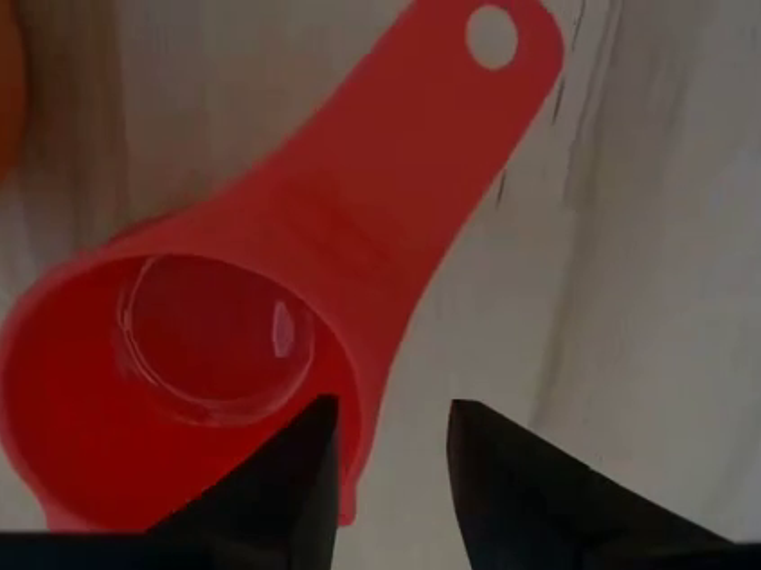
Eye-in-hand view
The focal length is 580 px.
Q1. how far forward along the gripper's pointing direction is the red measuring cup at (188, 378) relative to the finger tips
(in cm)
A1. 4.5 cm

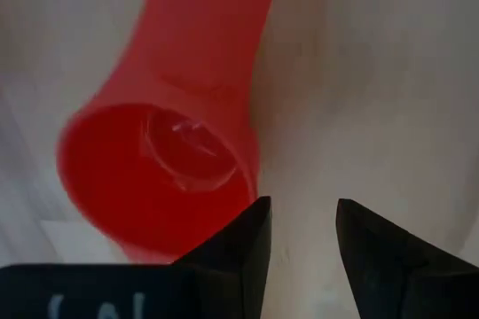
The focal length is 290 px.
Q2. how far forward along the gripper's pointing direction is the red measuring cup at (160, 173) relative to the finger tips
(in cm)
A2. 3.7 cm

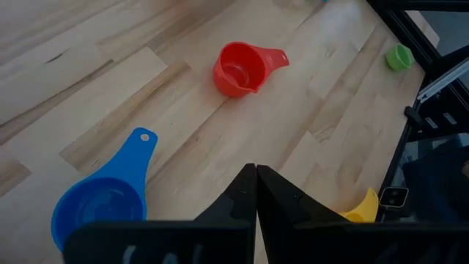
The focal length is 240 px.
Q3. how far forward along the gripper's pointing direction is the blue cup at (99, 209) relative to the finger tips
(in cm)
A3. 11.5 cm

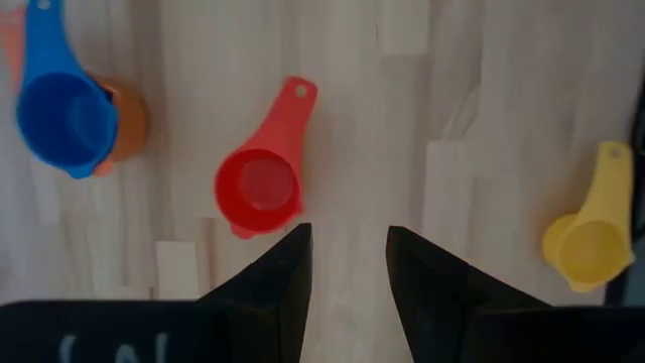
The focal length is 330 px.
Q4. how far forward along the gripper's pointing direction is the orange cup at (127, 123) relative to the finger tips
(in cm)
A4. 17.9 cm

